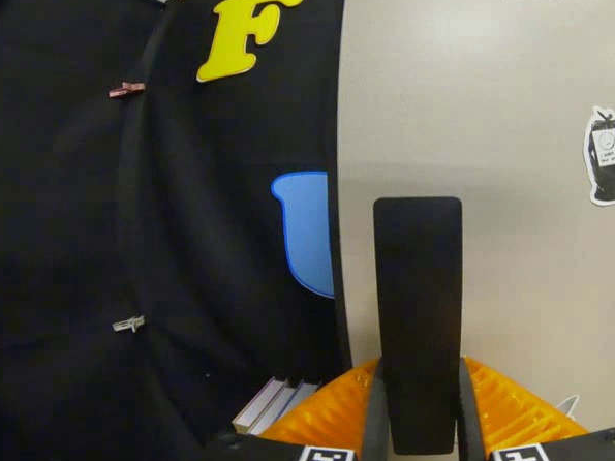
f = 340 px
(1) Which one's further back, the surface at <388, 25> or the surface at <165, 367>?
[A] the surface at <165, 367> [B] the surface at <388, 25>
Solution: A
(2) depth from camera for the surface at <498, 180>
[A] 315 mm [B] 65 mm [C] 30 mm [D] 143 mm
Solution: D
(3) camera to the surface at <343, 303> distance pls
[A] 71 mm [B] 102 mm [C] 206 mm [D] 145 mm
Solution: C
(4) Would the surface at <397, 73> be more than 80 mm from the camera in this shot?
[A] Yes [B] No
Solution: A
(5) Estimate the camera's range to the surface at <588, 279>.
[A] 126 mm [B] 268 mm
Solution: A
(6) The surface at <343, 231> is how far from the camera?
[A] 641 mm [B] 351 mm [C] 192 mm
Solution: C
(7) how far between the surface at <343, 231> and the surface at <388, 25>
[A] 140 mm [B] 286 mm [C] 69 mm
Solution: A
